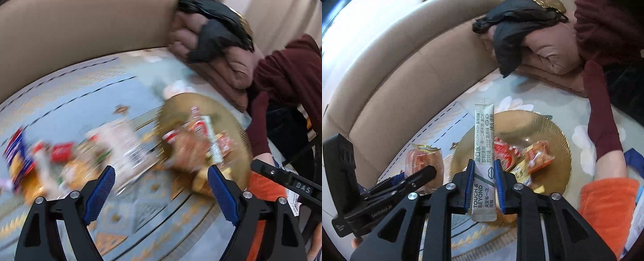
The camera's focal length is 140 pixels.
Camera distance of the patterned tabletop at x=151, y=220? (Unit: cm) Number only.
21
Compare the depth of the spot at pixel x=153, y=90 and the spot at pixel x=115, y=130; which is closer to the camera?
spot at pixel x=115, y=130
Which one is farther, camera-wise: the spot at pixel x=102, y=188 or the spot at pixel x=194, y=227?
spot at pixel x=194, y=227
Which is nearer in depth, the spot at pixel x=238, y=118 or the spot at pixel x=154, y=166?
spot at pixel x=154, y=166
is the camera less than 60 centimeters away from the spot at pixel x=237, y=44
Yes.
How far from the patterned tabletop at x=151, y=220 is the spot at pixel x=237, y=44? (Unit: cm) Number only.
58
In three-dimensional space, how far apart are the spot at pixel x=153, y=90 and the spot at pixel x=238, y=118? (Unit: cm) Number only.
35
